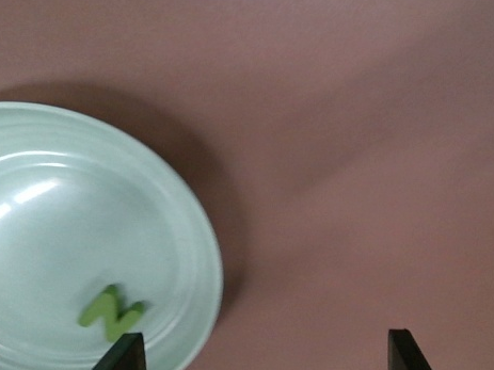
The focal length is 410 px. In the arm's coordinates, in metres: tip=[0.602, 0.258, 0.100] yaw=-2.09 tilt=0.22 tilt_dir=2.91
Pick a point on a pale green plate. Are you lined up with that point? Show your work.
Pale green plate: at (66, 208)
Spot straight below the gripper: (266, 226)
Error right in the picture: about -0.117 m
Error up in the picture: about 0.021 m
Picture right, in the arm's axes = (cos(yaw), sin(yaw)) = (cos(-2.09), sin(-2.09)) = (-0.496, -0.868)
Picture up, in the arm's axes = (-sin(yaw), cos(yaw)) = (0.868, -0.496)
Move = error right * picture right + error up * picture up = -0.117 * (-0.496, -0.868) + 0.021 * (0.868, -0.496) = (0.076, 0.091) m
Target = tip + move = (0.602, 0.258) + (0.076, 0.091) = (0.678, 0.349) m
Length of the move = sqrt(0.076^2 + 0.091^2) = 0.119 m
Lined up (within 0.02 m)? 0.119 >= 0.02, so no
